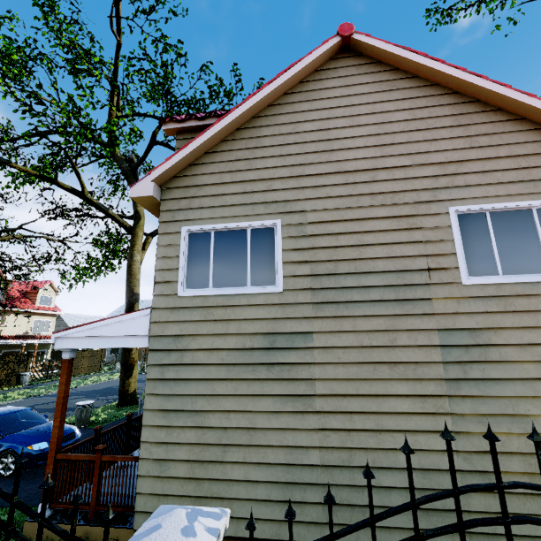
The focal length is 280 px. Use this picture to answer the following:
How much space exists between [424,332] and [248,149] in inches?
188

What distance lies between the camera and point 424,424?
4312 mm

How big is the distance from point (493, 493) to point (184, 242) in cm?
633

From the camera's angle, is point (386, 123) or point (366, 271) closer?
point (366, 271)

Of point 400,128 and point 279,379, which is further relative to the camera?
point 400,128

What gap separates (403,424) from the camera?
4352 millimetres

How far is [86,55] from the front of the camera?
10.4m

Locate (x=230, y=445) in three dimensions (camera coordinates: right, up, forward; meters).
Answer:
(-0.66, -2.86, 4.68)

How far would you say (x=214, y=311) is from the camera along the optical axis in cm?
521

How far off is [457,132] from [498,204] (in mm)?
1581

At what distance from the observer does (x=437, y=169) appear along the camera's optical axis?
203 inches

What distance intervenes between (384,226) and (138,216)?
15937 millimetres

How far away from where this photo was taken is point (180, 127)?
666cm

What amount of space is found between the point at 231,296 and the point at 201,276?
75 cm

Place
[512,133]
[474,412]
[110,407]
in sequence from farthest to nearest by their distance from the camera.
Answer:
1. [110,407]
2. [512,133]
3. [474,412]

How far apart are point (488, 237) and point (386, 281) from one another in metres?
1.91

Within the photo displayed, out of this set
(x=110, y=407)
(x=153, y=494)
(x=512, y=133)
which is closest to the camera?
(x=153, y=494)

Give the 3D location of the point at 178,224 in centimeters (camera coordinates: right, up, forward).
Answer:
(-187, 94, 573)

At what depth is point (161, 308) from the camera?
5.39m

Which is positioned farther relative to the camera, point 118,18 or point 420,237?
point 118,18

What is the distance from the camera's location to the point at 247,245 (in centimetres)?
546

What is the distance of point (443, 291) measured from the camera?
15.4ft

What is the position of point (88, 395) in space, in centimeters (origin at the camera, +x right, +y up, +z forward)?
(-1197, -822, 1897)
